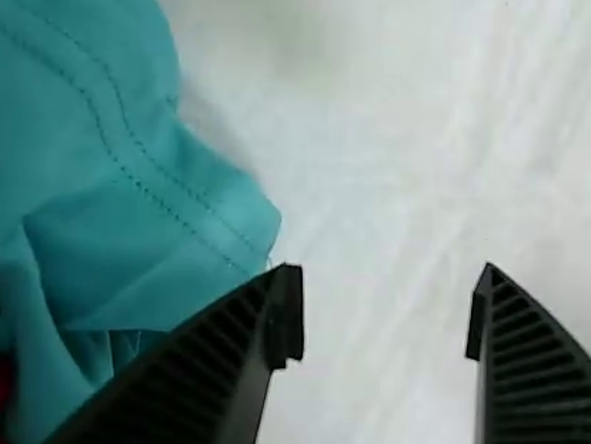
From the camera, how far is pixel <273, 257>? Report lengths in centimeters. Roughly 18.5 cm.
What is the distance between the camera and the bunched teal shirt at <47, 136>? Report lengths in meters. About 0.126 m.
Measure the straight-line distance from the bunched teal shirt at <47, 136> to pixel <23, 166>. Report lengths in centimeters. My estimate is 0.7 cm.
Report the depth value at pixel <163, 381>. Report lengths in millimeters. It's about 99 mm away.
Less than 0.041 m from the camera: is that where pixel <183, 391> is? no
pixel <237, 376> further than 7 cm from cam yes
